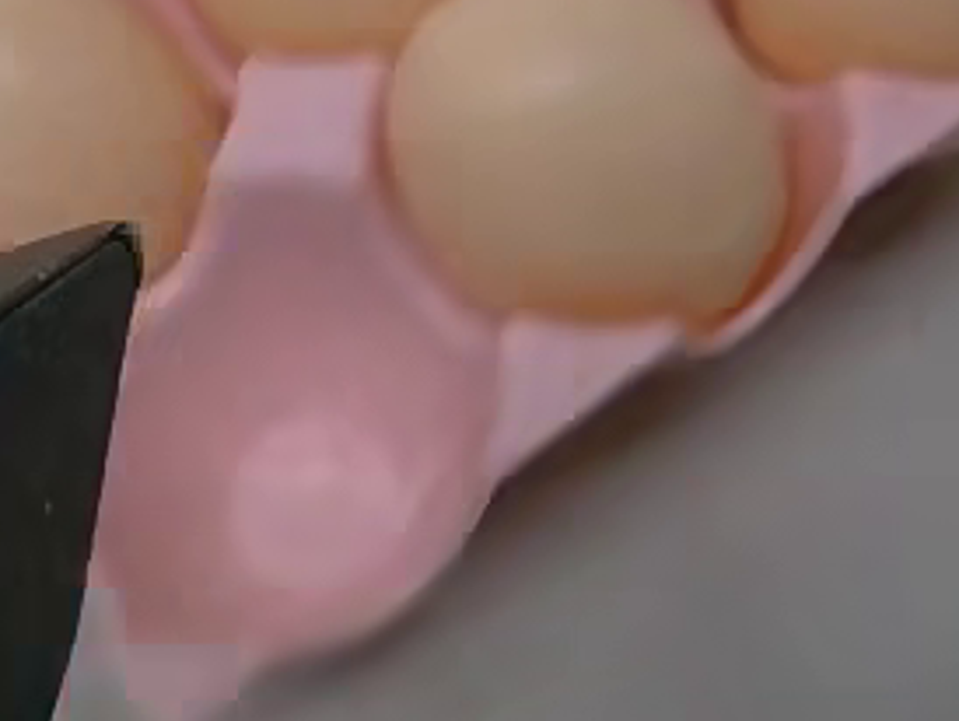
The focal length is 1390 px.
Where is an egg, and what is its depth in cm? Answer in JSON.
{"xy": [582, 141], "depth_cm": 13.3}
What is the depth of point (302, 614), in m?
0.129
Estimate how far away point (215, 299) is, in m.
0.146
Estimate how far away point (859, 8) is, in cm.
14.6
